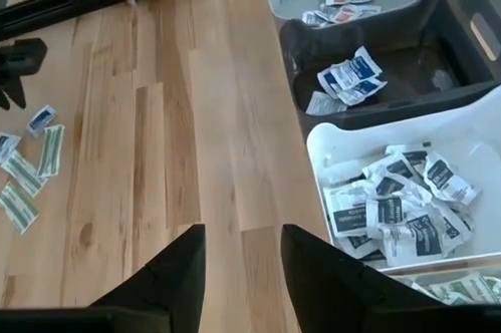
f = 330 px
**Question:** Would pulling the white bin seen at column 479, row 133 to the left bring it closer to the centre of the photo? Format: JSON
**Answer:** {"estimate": "yes"}

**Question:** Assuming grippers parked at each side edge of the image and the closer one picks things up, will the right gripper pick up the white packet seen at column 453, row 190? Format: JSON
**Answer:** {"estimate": "yes"}

